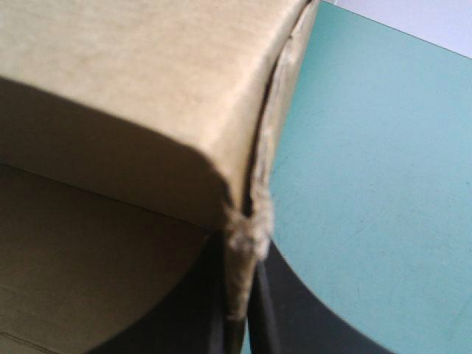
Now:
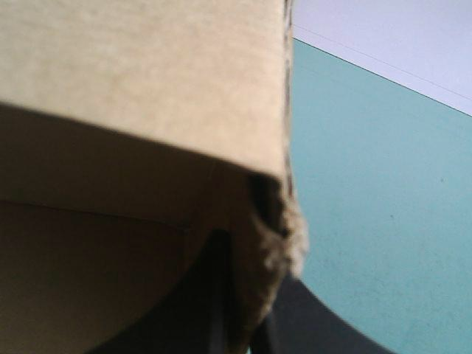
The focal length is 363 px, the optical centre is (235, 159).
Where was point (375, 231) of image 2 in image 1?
[453, 196]
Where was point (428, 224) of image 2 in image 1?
out of view
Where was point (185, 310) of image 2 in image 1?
on the gripper
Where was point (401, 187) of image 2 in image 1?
out of view
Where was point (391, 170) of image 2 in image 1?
out of view
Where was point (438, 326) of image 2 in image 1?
out of view
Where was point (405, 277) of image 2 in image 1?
out of view
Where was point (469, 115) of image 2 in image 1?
out of view
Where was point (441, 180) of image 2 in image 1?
out of view
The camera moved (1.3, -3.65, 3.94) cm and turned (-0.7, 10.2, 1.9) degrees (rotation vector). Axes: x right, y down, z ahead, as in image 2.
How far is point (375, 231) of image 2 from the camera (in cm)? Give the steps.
Match in image 1: (453, 196)
Lens distortion: small
Without the rotation = (453, 196) rotated by (0.7, -10.2, -1.9) degrees = (374, 183)
Parallax in y = 183 - 231 = -48 px
Pixels from centre = 183 - 159 = 24 px
Depth = (focal length · move down - pixels from centre · move ahead) / parallax = (363 · (-3.65) - 24 · 3.94) / (-48) = (-1324.95 - 94.56) / (-48) = -1419.51 / (-48) = 29.6 cm
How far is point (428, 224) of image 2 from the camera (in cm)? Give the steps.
Match in image 1: out of view, so can't triangulate
Depth by eye ≈ 31.7 cm
